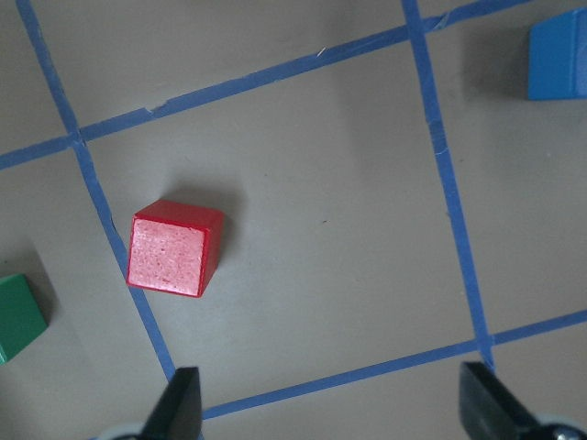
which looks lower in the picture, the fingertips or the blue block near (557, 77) the fingertips
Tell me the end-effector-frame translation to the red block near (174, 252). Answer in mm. left: 88 mm, then up: 25 mm, then forward: 112 mm
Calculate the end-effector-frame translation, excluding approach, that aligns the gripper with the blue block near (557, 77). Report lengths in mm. right: 146 mm, then up: 132 mm
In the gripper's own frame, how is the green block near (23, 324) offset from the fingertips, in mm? left: 211 mm, then down: 35 mm, then forward: 146 mm
